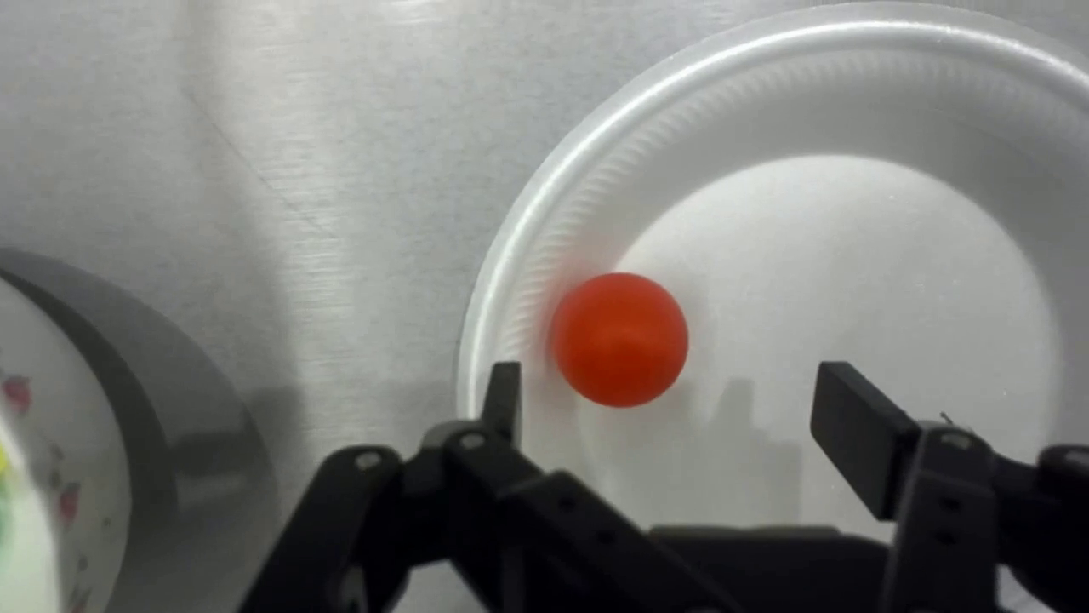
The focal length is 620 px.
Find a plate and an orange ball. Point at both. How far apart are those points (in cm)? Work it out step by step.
Plate: at (829, 173), depth ≈ 19.1 cm
Orange ball: at (618, 341), depth ≈ 17.4 cm
Offset across the image ≈ 8.4 cm
Depth offset = 19.1 − 17.4 = 1.7 cm
Distance = √(offset across the image² + depth offset²) = √(8.4² + 1.7²) = 8.6 cm
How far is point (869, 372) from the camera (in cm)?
20.4
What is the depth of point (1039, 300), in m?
0.194
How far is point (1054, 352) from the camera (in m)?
0.197
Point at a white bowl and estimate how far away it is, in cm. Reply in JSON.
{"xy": [65, 503], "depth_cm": 15.3}
